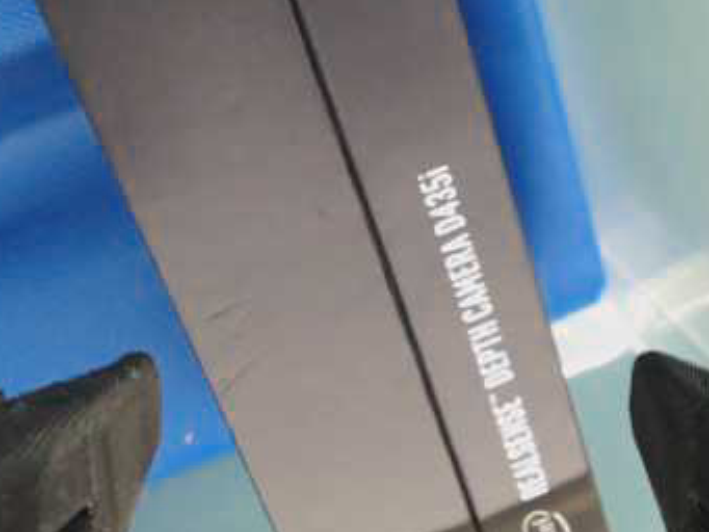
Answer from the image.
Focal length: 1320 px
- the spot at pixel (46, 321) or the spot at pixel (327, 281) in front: The spot at pixel (327, 281).
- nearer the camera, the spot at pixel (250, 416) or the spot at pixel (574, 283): The spot at pixel (250, 416).
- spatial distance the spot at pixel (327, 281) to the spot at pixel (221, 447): 12 centimetres.
